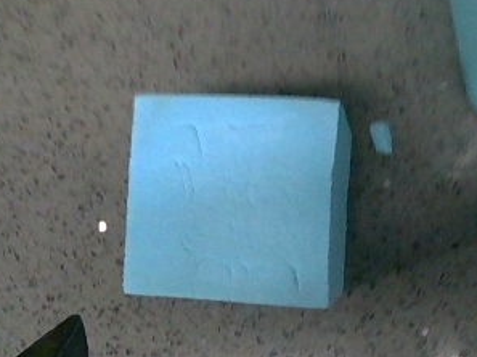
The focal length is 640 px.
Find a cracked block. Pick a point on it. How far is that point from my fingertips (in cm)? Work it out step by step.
Where the fingertips would meet: at (337, 333), depth ≈ 10.0 cm
Cracked block: at (238, 177), depth ≈ 18.2 cm
Forward = object depth - fingertip depth = 18.2 - 10.0 = 8.2 cm
Right of the fingertips ≈ -2.2 cm
Down from the fingertips ≈ -2.6 cm
Straight-line distance = √(forward² + right² + down²) = √(8.2² + (-2.2)² + (-2.6)²) = 8.9 cm
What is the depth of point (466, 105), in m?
0.23
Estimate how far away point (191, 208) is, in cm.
18.3
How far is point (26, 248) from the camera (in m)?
0.25
